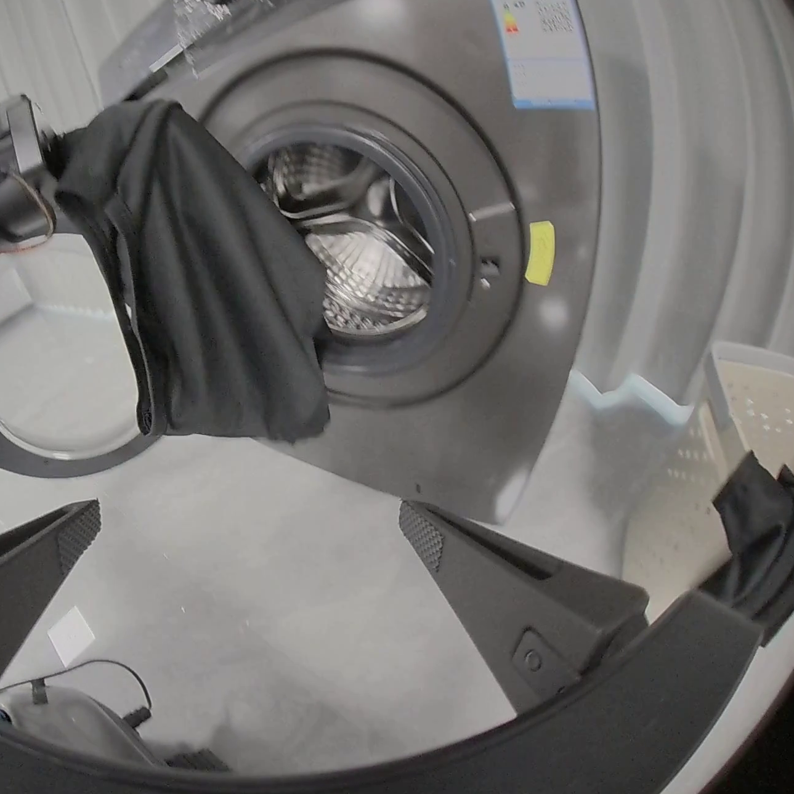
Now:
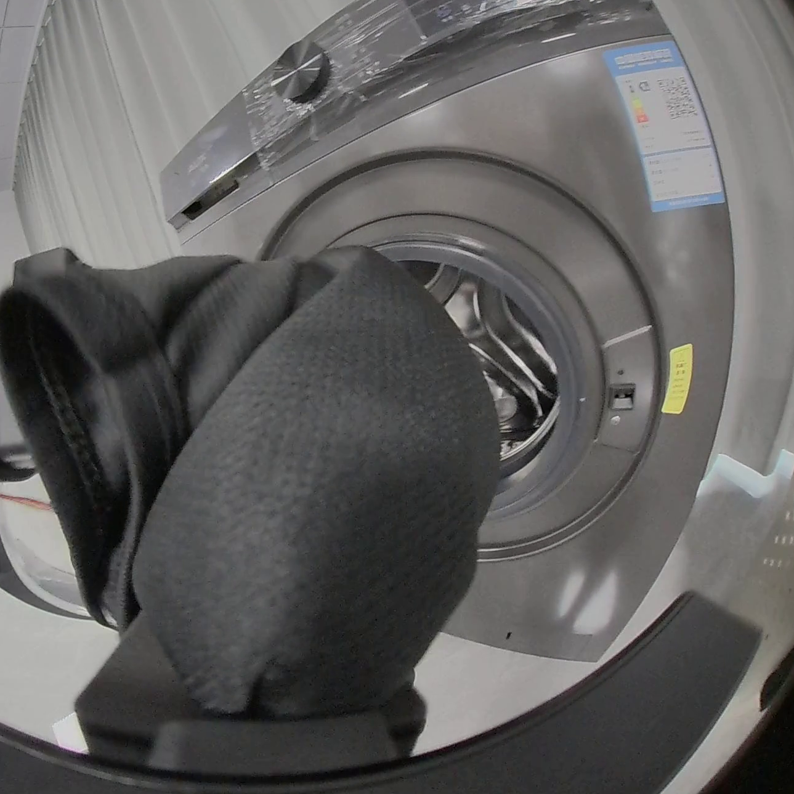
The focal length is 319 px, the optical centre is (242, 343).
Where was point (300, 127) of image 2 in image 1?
[219, 28]
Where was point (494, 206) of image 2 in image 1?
[376, 97]
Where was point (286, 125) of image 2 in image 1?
[207, 26]
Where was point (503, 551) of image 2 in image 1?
[398, 401]
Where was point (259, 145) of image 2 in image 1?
[185, 42]
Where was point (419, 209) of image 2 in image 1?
[315, 98]
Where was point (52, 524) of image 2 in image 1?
[17, 388]
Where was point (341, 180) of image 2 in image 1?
[252, 73]
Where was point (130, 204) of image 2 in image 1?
[70, 100]
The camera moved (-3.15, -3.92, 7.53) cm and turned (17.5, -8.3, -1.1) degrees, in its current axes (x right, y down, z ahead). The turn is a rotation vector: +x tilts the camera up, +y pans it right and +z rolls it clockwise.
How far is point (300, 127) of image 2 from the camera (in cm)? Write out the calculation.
Match in image 1: (219, 28)
Lens distortion: too large to triangulate
Depth ≈ 27.0 cm
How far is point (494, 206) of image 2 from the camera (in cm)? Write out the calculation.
Match in image 1: (376, 97)
Lens distortion: too large to triangulate
Depth ≈ 19.4 cm
